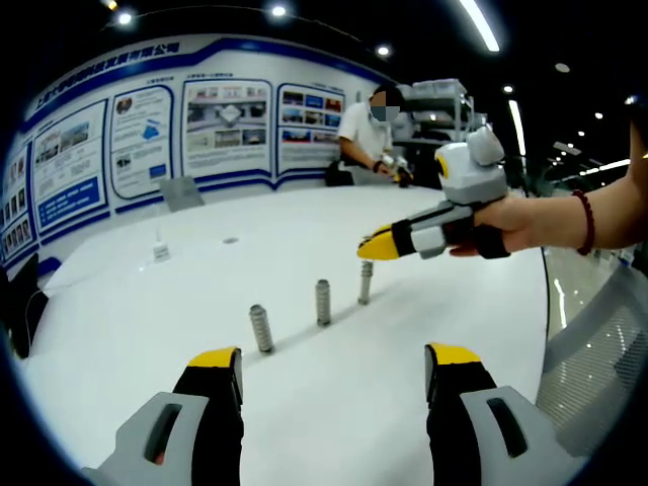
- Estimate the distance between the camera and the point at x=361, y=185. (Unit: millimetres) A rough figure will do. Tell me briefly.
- 1470 millimeters.
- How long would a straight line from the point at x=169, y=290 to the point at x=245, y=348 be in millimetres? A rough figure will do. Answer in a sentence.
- My estimate is 196 millimeters.
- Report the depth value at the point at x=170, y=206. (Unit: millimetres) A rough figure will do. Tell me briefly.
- Maybe 1019 millimeters.
